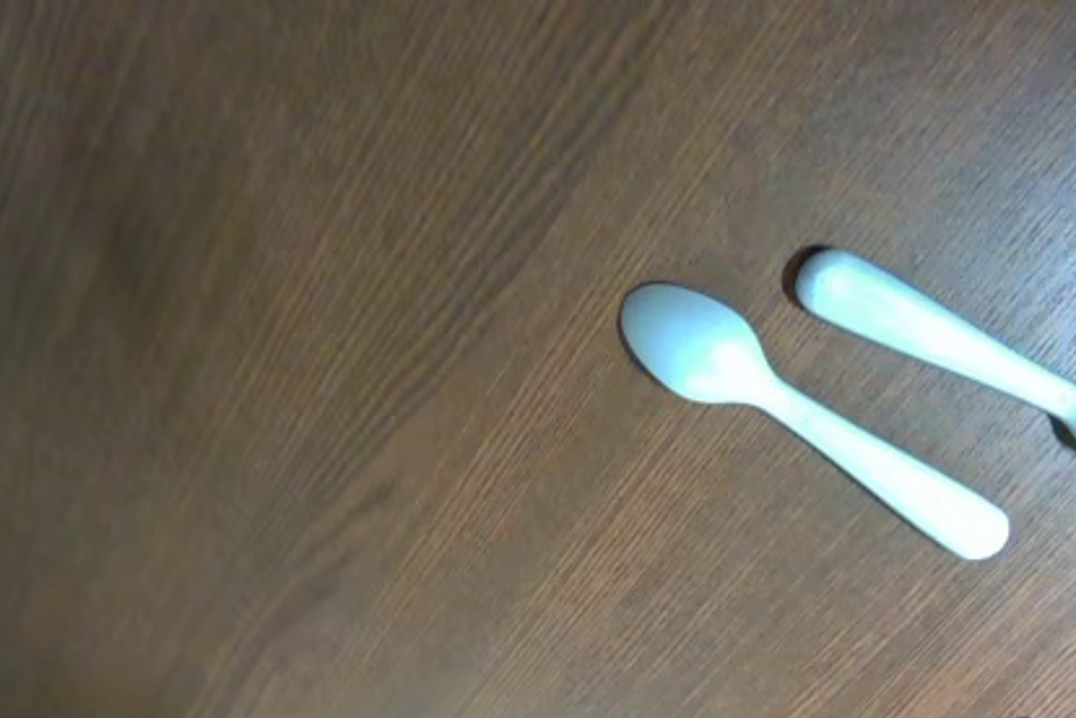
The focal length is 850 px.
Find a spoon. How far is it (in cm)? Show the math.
Position in the image: (692, 339)
Endpoints: (624, 306), (1008, 526)
Size in the image = √((1008 - 624)² + (526 - 306)²) = 443 px
Real size ≈ 15.7 cm
Depth = focal length · real size / size in the image = 850 · 15.7 / 443 = 30.1 cm
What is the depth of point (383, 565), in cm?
33.6
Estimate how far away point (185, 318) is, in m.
0.31
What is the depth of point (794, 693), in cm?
33.6
